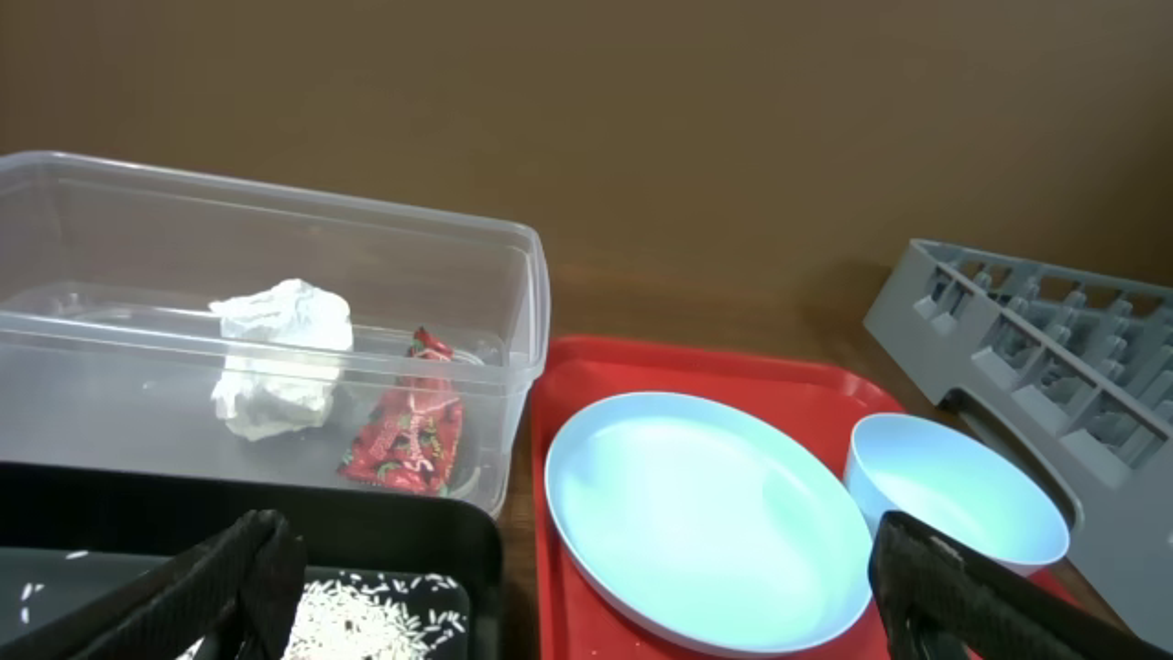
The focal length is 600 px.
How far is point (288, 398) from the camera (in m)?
0.32
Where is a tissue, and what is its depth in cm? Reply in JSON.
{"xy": [270, 395], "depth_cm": 32.0}
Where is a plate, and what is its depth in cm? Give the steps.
Position in the image: (710, 523)
Edge pixels: (550, 448), (865, 605)
Apparent size = √((865 − 550)² + (605 − 448)²) = 352 px
Actual size ≈ 18.1 cm
Distance from the camera = focal length × actual size / apparent size = 600 × 18.1 / 352 = 30.9 cm
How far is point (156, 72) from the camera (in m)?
0.50
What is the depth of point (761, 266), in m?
0.66
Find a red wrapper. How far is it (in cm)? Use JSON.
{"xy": [400, 457], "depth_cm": 32.0}
